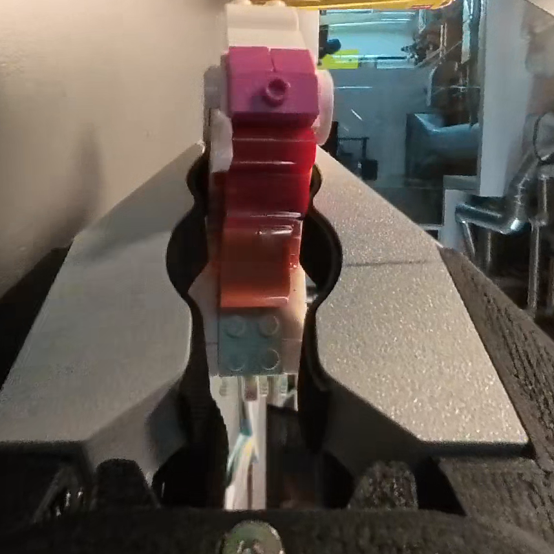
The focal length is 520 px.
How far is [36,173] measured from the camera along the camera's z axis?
0.100m

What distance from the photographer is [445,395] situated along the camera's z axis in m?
0.074

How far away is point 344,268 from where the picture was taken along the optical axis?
92 mm

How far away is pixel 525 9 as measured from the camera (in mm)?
4527

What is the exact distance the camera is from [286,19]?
0.353 ft

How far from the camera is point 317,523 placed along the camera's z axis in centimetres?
5.7
